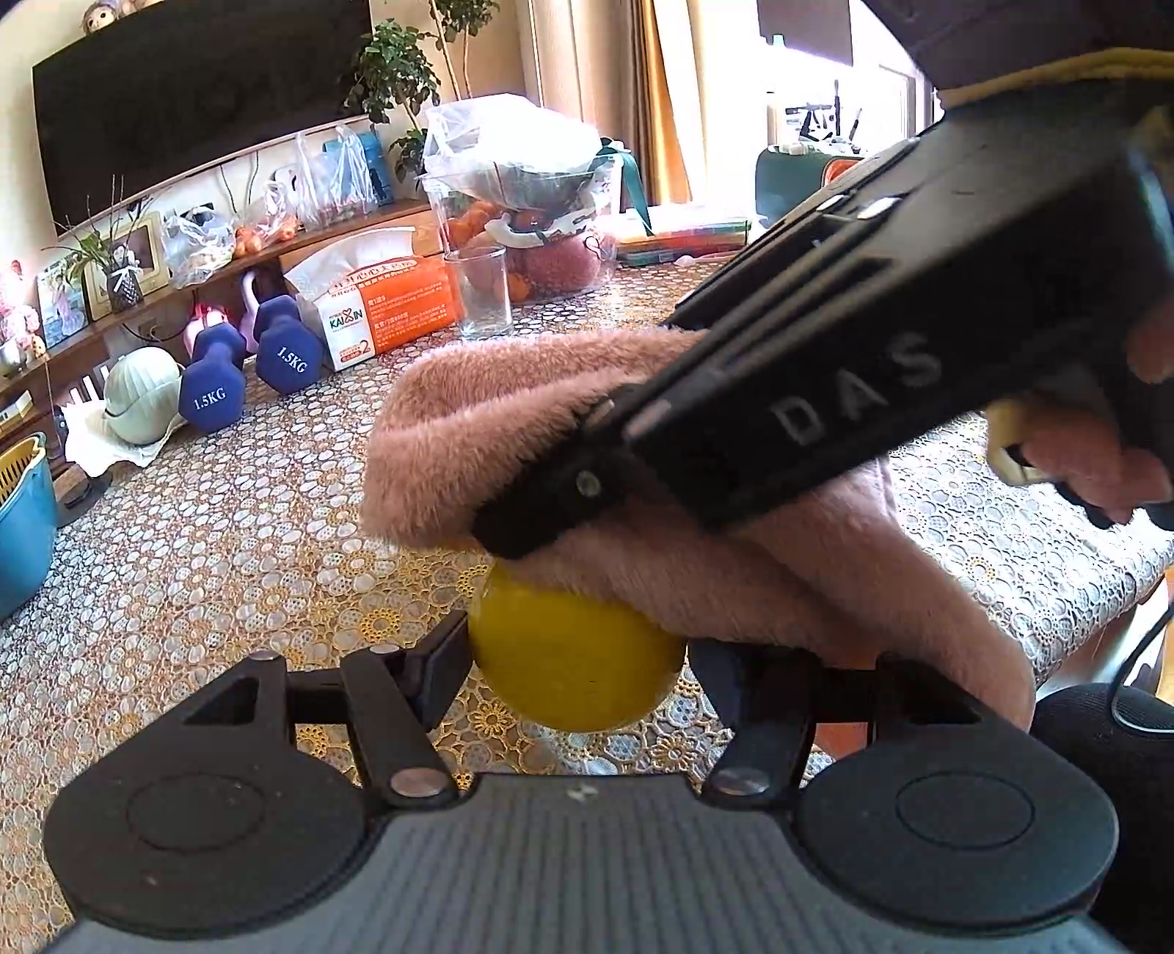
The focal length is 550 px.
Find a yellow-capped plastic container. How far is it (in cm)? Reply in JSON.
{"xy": [573, 661], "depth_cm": 11.6}
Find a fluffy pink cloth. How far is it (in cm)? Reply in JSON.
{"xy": [529, 412], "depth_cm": 10.2}
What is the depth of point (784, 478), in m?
0.07
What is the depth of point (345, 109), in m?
1.29
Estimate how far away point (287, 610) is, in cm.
23.1
